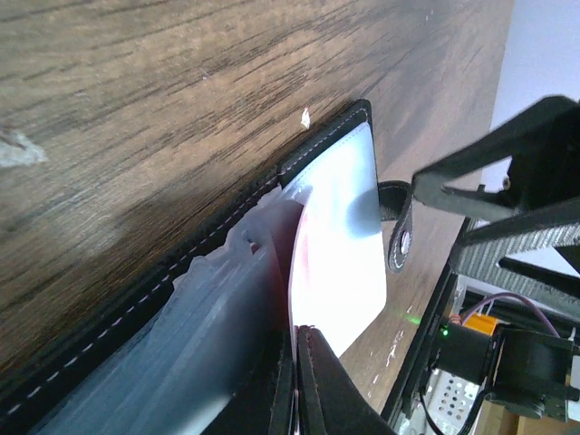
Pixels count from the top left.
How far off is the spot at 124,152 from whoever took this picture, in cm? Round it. Approx. 6 cm.
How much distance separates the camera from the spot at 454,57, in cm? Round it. Approx. 25 cm.
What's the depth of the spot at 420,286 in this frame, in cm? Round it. Approx. 34 cm.
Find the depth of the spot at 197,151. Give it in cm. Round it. Approx. 8 cm.
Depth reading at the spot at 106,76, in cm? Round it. Approx. 6 cm.
